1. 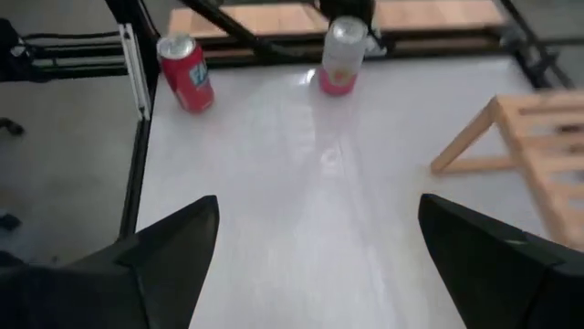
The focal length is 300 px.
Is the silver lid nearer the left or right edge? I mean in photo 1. left
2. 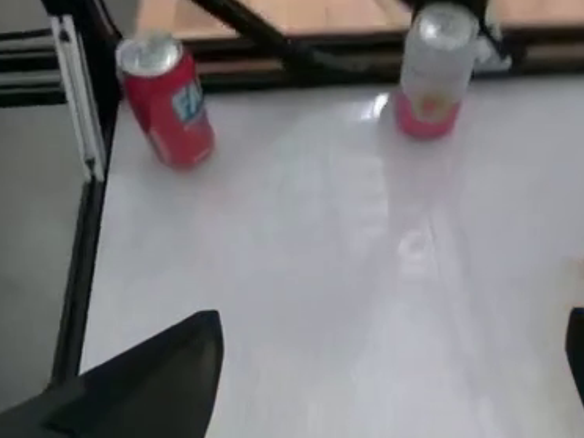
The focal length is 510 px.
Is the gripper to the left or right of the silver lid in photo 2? right
